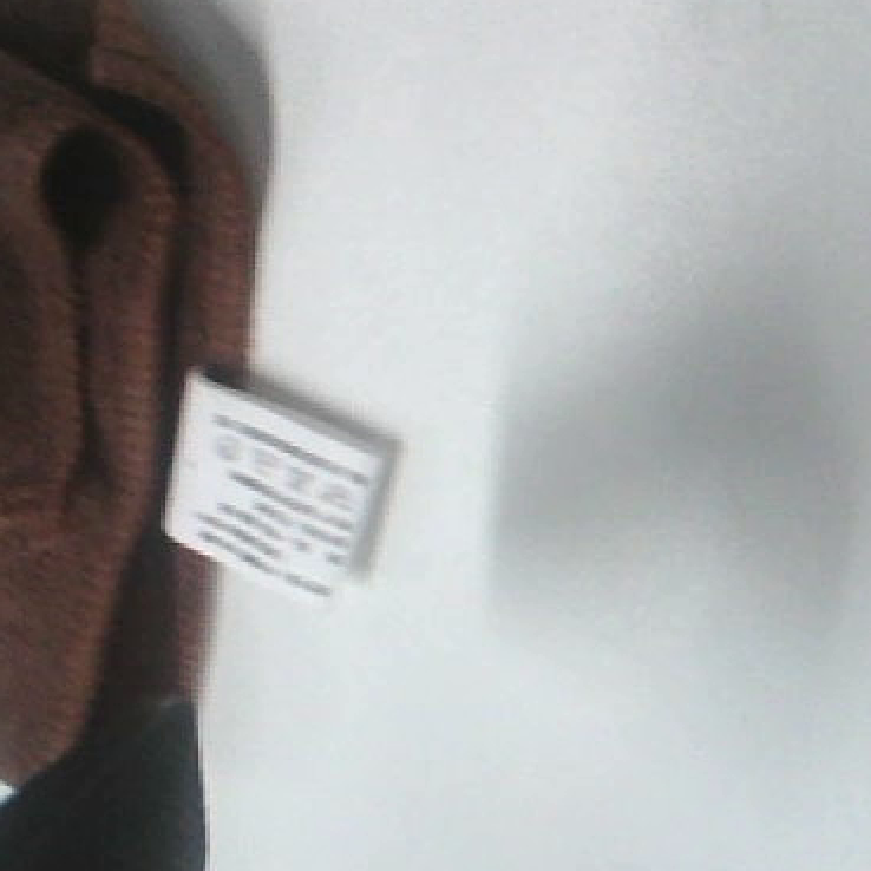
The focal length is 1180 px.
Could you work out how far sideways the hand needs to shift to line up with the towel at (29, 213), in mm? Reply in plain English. About 70 mm left, I think.
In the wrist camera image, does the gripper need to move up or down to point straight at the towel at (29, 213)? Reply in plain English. Up from the camera's view.
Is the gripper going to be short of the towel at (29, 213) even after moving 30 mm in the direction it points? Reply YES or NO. YES.
